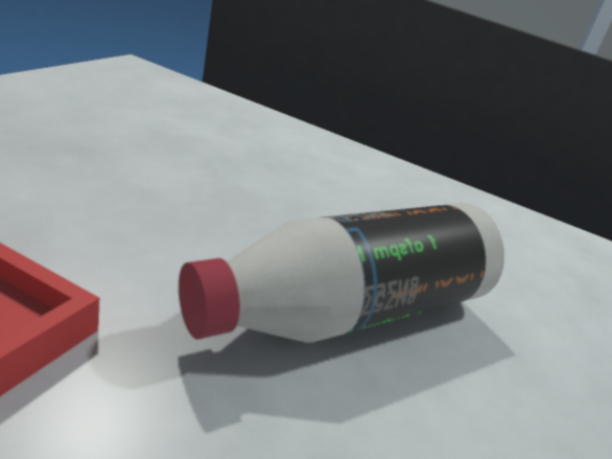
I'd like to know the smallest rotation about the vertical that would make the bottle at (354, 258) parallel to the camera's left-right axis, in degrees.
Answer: 30
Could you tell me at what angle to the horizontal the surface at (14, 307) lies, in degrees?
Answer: 0
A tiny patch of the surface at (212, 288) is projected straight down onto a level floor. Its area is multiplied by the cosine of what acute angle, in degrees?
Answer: 35
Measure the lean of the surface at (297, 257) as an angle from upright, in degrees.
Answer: 57
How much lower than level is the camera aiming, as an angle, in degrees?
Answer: 30
